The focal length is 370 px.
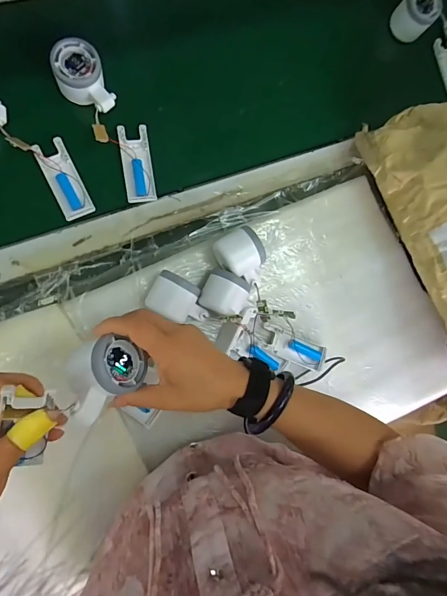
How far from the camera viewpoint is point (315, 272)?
1.802ft

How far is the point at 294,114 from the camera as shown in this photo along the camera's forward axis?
73.3 centimetres

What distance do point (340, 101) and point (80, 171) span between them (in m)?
0.503

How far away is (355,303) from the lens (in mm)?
579

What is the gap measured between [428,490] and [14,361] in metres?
0.456

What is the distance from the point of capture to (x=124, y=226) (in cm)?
50.2

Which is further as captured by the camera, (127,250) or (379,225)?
(379,225)

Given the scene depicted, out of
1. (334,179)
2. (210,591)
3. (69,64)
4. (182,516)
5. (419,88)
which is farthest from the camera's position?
(419,88)

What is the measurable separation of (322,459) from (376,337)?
0.268 m

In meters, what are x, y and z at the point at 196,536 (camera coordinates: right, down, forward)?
(-0.020, 0.181, 0.281)

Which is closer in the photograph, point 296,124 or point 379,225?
point 379,225

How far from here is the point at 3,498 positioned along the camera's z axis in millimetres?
439

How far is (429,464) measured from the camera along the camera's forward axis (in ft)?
1.077

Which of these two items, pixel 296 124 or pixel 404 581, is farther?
pixel 296 124

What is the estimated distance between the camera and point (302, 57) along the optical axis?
2.288ft

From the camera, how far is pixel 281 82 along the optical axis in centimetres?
70.0

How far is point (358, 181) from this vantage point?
583mm

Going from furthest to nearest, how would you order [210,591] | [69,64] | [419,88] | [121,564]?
[419,88] → [69,64] → [121,564] → [210,591]

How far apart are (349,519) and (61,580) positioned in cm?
40.7

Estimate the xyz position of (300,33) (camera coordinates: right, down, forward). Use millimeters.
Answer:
(142, -490, 682)

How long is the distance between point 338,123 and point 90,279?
21.40 inches

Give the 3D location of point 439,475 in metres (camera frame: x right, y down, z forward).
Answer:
(0.182, 0.150, 0.311)

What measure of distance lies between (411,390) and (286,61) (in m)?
0.637
